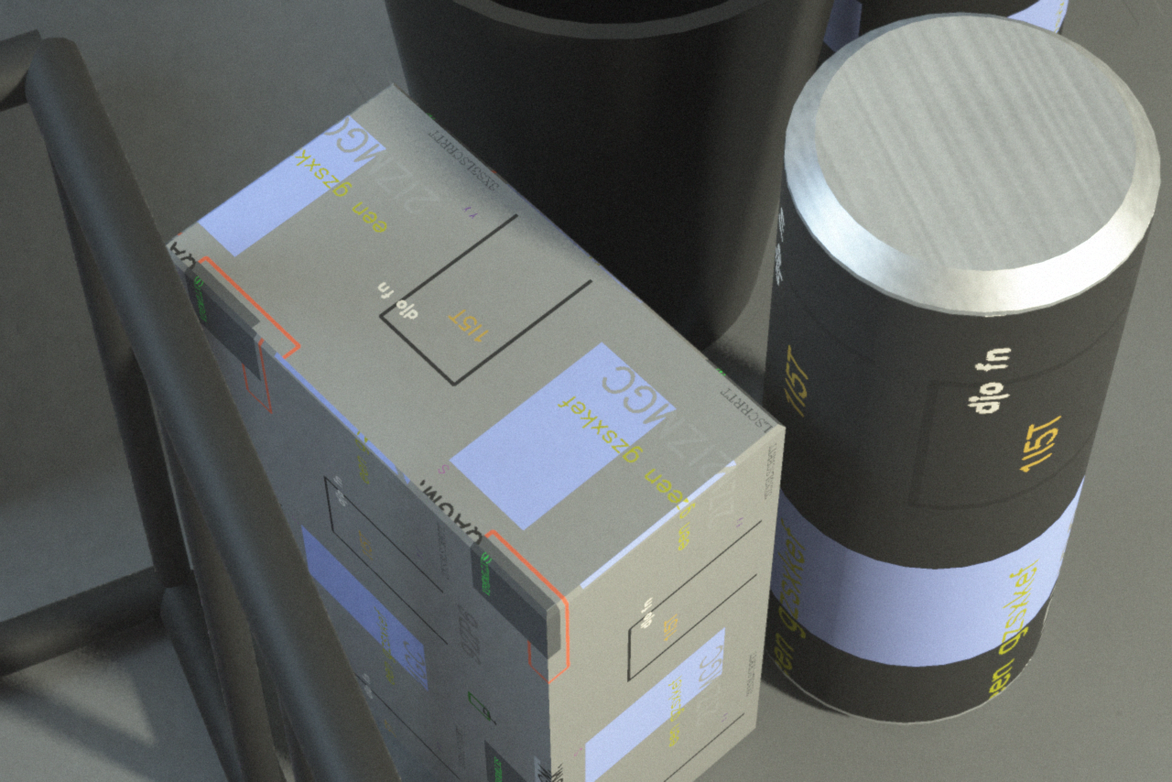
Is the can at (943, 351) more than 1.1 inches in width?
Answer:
yes
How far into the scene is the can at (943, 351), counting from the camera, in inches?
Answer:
16.3 inches
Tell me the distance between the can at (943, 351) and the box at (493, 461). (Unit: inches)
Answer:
2.6 inches
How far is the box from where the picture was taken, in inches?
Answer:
16.8 inches
